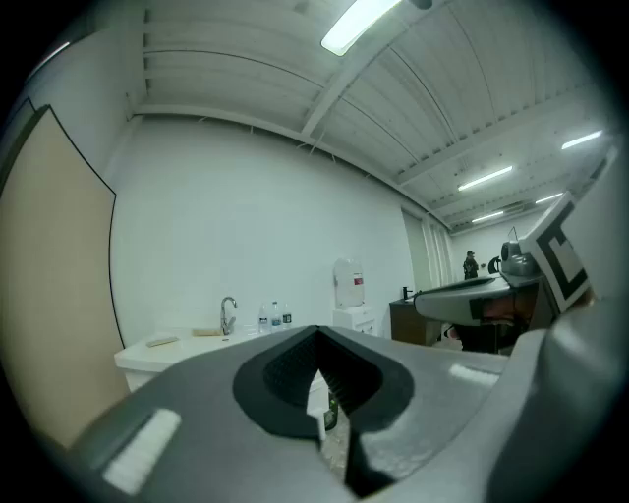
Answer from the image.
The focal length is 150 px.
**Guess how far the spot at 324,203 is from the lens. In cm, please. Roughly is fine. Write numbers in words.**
One hundred fifty-three centimetres

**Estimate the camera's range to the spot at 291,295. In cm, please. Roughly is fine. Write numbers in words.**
One hundred seventeen centimetres

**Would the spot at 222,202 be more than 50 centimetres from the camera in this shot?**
Yes

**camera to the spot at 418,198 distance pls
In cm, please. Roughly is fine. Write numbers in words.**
Two hundred seventy-three centimetres

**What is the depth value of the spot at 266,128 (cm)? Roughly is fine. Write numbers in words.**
One hundred twenty-one centimetres

